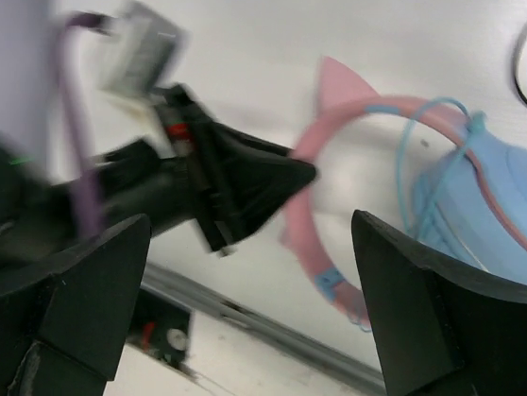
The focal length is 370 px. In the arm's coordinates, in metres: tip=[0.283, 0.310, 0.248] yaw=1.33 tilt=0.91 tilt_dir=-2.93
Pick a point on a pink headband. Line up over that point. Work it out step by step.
Pink headband: pixel (347, 98)
Spot straight below the gripper: (378, 172)
Offset right in the image ≈ 0.003 m
Offset up in the image ≈ 0.057 m
Image right, in the arm's axes = (cos(yaw), sin(yaw)) = (cos(1.33), sin(1.33)) = (0.238, 0.971)
Image up, in the arm's axes = (-sin(yaw), cos(yaw)) = (-0.971, 0.238)
Move = offset right × image right + offset up × image up = 0.003 × (0.238, 0.971) + 0.057 × (-0.971, 0.238) = (-0.055, 0.016) m
Target = tip + move = (0.283, 0.310) + (-0.055, 0.016) = (0.228, 0.326) m
Length of the move = √((-0.055)² + 0.016²) = 0.057 m
Lined up before the move (within 0.02 m)? 0.057 ≥ 0.02, so no
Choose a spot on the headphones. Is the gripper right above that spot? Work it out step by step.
Headphones: pixel (489, 202)
Spot straight below the gripper: (378, 172)
Offset right in the image ≈ 0.084 m
Offset up in the image ≈ 0.002 m
Image right, in the arm's axes = (cos(yaw), sin(yaw)) = (cos(1.33), sin(1.33)) = (0.238, 0.971)
Image up, in the arm's axes = (-sin(yaw), cos(yaw)) = (-0.971, 0.238)
Move = offset right × image right + offset up × image up = 0.084 × (0.238, 0.971) + 0.002 × (-0.971, 0.238) = (0.018, 0.082) m
Target = tip + move = (0.283, 0.310) + (0.018, 0.082) = (0.301, 0.392) m
Length of the move = √(0.018² + 0.082²) = 0.084 m
Lined up (within 0.02 m)? 0.084 ≥ 0.02, so no
